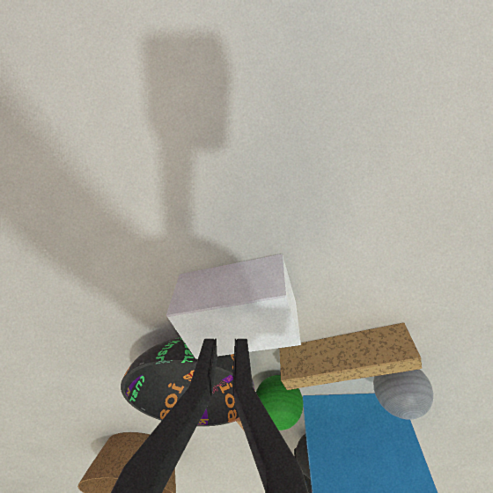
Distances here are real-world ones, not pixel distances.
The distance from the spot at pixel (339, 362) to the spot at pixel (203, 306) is 10.8 cm.
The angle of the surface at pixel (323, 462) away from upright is 0°.
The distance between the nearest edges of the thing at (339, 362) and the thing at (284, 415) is 1.5 cm.
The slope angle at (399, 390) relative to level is 63°.
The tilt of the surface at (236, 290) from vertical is 0°.
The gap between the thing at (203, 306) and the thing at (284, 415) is 7.4 cm.
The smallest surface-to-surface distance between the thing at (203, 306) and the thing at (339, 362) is 4.5 cm.
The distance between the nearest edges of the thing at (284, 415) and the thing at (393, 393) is 5.5 cm.
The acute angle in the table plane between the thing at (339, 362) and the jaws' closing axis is 22°.
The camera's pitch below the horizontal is 53°.
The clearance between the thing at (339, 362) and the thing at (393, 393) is 1.9 cm.
